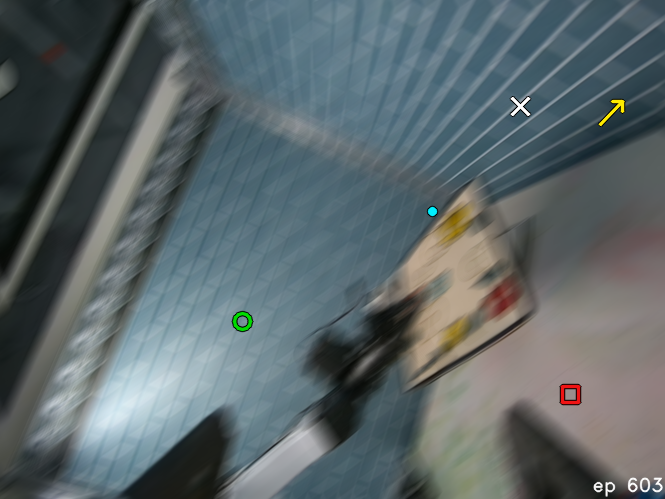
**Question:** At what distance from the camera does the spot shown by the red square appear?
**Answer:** It's 36.7 centimeters away.

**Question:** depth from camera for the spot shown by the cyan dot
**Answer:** Approximately 86.2 centimeters.

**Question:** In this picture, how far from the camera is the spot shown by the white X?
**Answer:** It's roughly 48.2 centimeters from the lens.

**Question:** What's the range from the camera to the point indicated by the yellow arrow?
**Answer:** The camera is 39.0 centimeters from the point indicated by the yellow arrow.

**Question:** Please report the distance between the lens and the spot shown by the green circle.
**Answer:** Maybe 80.0 centimeters.

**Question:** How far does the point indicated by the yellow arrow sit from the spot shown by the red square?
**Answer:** It comes to 42.3 centimeters.

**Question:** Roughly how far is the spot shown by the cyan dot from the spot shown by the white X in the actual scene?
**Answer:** They're about 40.3 centimeters apart.

